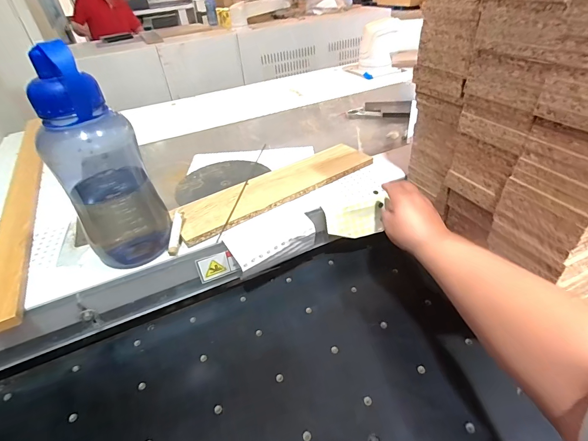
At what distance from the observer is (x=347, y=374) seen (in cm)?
42.7

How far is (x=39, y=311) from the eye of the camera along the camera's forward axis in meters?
0.414

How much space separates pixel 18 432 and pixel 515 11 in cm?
72.6

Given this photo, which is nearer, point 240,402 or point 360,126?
point 240,402

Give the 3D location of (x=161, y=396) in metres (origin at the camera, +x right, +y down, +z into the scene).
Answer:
(-0.170, 0.225, 0.420)

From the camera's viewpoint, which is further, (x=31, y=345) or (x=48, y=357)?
(x=48, y=357)

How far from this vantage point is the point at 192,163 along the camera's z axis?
0.685m

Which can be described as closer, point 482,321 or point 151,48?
point 482,321

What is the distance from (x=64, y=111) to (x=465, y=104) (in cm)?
45.8

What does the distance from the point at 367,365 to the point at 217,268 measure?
25.2 centimetres

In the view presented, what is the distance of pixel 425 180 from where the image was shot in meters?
0.546

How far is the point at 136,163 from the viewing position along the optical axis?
1.375 ft

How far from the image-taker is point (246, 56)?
207.2 centimetres

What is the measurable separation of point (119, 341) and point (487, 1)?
63.5 cm

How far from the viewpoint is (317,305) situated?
515 mm

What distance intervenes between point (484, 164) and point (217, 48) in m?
1.958

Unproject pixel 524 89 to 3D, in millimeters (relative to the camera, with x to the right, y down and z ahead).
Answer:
(244, -139, 352)

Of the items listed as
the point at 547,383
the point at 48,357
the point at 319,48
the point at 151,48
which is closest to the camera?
the point at 547,383

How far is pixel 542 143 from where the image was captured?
35.3 centimetres

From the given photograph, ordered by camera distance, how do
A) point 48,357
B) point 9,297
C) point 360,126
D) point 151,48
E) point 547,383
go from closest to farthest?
point 547,383, point 9,297, point 48,357, point 360,126, point 151,48

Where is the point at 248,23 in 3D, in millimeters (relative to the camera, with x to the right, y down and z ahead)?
(-285, -1226, 2057)

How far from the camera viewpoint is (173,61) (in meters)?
1.877

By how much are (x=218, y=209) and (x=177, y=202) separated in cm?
10.4
